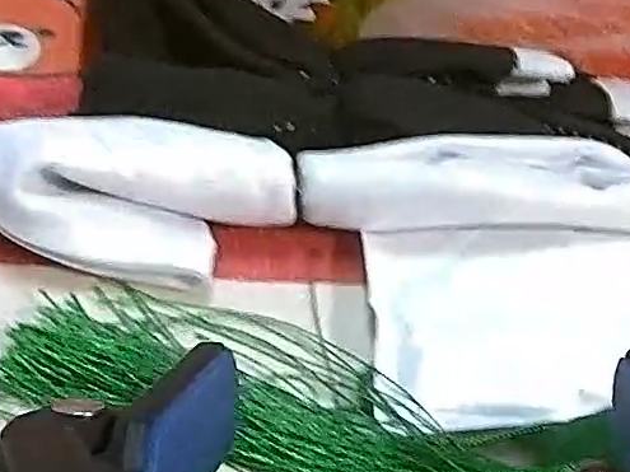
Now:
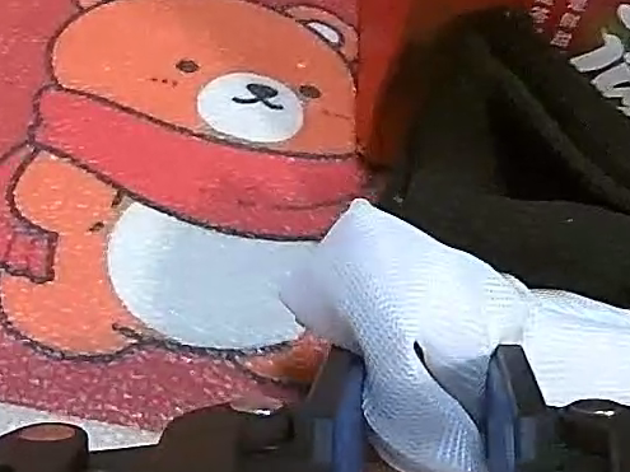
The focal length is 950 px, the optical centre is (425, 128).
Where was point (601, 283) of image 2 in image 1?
[243, 122]
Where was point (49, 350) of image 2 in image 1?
out of view
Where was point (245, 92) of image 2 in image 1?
out of view
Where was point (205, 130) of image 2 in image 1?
out of view
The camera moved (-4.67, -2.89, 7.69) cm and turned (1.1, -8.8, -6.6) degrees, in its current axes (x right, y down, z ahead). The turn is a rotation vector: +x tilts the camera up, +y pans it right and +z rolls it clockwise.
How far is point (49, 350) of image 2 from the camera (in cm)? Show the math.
Same point in image 1: out of view, so can't triangulate
Depth: about 16.4 cm
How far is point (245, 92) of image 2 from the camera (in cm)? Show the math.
Same point in image 1: out of view, so can't triangulate
Depth: about 23.6 cm
